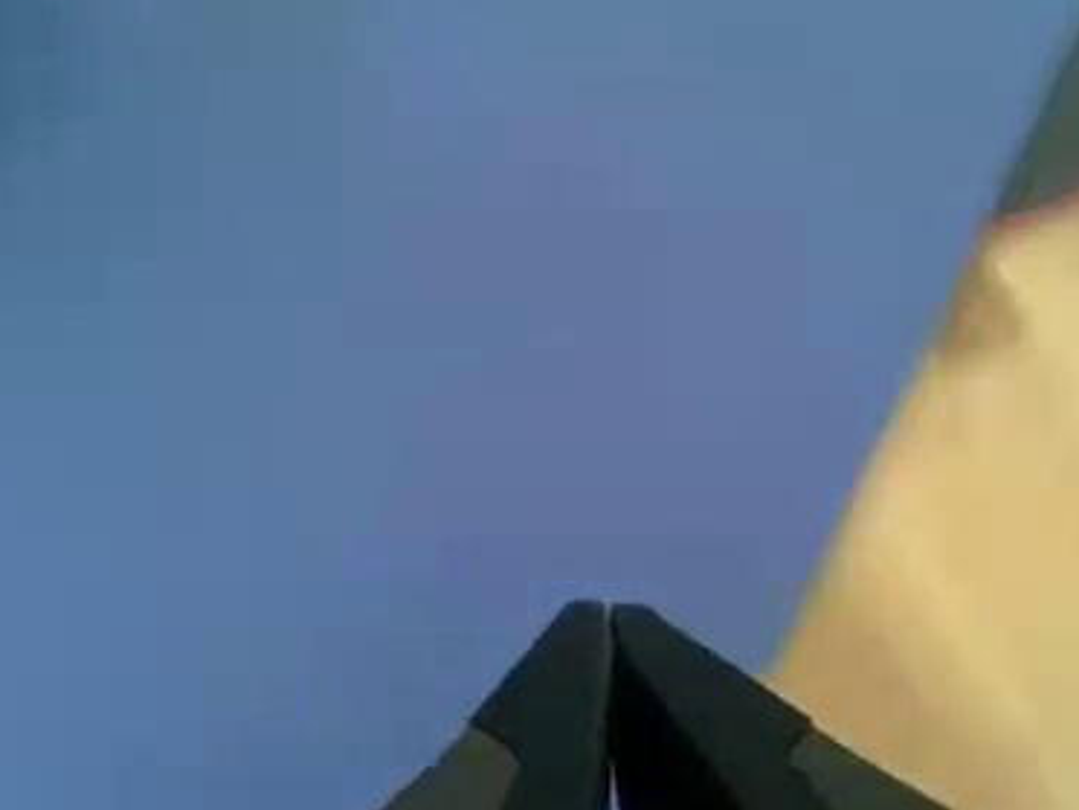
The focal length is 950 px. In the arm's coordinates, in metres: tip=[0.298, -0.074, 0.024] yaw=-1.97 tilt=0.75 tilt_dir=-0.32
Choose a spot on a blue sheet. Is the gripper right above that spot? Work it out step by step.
Blue sheet: pixel (221, 329)
Spot straight below the gripper: (612, 712)
Offset right in the image ≈ -0.069 m
Offset up in the image ≈ 0.068 m
Image right, in the arm's axes = (cos(yaw), sin(yaw)) = (cos(-1.97), sin(-1.97)) = (-0.389, -0.921)
Image up, in the arm's axes = (-sin(yaw), cos(yaw)) = (0.921, -0.389)
Move = offset right · image right + offset up · image up = -0.069 · (-0.389, -0.921) + 0.068 · (0.921, -0.389) = (0.089, 0.037) m
New position = tip + move = (0.298, -0.074) + (0.089, 0.037) = (0.387, -0.037) m
Distance to move = √(0.089² + 0.037²) = 0.096 m
Lined up (within 0.02 m)? 0.096 ≥ 0.02, so no
